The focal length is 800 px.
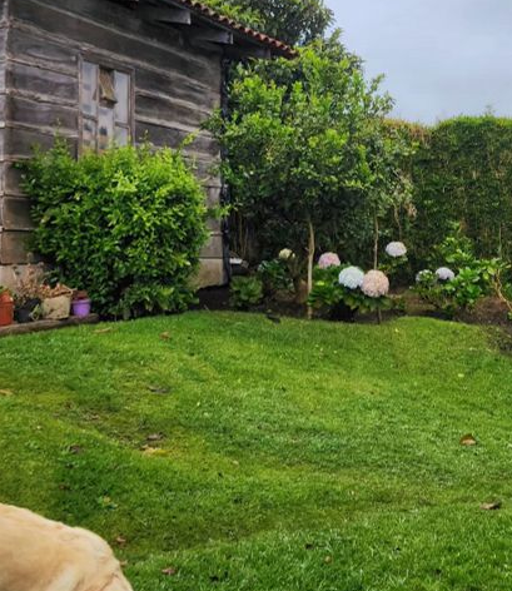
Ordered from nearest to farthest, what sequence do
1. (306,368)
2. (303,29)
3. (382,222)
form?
(306,368) → (382,222) → (303,29)

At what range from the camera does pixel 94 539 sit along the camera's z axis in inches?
114

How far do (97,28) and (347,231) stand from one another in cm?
457

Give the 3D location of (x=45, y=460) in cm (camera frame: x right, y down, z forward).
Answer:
(-132, 102, 544)

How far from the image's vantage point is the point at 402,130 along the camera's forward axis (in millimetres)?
13621

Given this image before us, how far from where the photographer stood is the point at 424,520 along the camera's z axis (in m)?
4.85

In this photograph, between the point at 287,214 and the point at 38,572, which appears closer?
the point at 38,572

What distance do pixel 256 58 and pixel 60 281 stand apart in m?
5.66

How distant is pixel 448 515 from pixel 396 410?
265cm

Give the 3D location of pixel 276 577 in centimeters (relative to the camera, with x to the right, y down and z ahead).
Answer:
(11, 134, 413)

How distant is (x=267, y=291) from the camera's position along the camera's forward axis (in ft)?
41.3

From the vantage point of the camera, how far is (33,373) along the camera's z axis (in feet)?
24.5

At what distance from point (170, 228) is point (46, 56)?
276 cm

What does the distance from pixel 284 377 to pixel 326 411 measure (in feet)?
3.10

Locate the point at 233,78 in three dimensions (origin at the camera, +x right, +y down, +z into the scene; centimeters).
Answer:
(-39, -368, 1327)

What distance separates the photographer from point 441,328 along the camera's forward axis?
10.7 m

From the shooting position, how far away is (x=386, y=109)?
11.5 meters

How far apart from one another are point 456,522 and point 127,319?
5718mm

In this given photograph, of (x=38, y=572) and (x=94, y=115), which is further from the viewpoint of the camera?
(x=94, y=115)

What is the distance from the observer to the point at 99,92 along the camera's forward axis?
11.0 meters

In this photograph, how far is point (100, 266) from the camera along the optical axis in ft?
32.2

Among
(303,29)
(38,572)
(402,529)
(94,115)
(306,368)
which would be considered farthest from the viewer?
(303,29)

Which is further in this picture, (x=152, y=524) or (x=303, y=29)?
(x=303, y=29)
